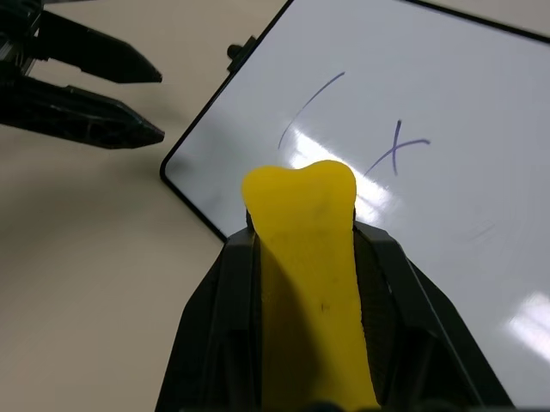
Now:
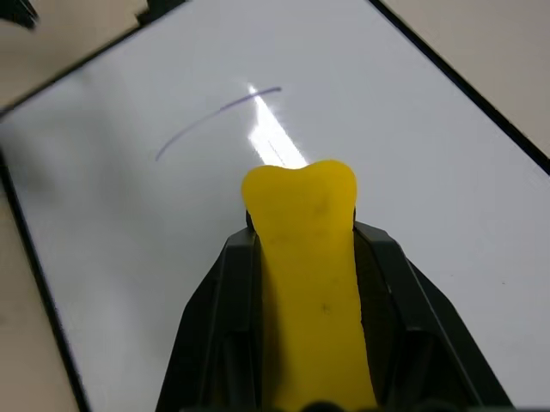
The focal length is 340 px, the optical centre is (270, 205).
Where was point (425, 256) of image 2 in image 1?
[490, 131]
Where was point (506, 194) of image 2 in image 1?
[537, 68]
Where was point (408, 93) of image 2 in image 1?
[435, 34]
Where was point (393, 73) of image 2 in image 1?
[418, 26]
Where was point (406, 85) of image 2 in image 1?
[431, 29]
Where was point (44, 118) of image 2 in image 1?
[192, 150]
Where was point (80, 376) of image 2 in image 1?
hidden
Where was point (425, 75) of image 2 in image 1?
[442, 17]
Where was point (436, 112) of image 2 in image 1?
[460, 37]
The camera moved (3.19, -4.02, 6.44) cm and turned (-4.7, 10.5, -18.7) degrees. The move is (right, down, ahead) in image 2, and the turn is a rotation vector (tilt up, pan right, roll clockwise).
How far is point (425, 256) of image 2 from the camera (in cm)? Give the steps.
Same point in image 1: (490, 131)
Lens distortion: small
Corrected for the turn = (490, 131) rotated by (4.7, -10.5, 18.7) degrees = (428, 170)
Disparity in y = 170 - 256 = -86 px
Pixels from centre = 170 - 205 = -35 px
Depth = (focal length * move down - pixels from centre * move ahead) / disparity = (340 * (-4.02) - (-35) * 6.44) / (-86) = (-1366.8 - (-225.4)) / (-86) = -1141.4 / (-86) = 13.3 cm
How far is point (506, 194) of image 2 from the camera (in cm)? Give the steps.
Same point in image 1: (537, 68)
Lens distortion: small
Corrected for the turn = (537, 68) rotated by (4.7, -10.5, 18.7) degrees = (483, 130)
Disparity in y = 130 - 194 = -64 px
Pixels from centre = 130 - 205 = -75 px
Depth = (focal length * move down - pixels from centre * move ahead) / disparity = (340 * (-4.02) - (-75) * 6.44) / (-64) = (-1366.8 - (-483)) / (-64) = -883.8 / (-64) = 13.8 cm
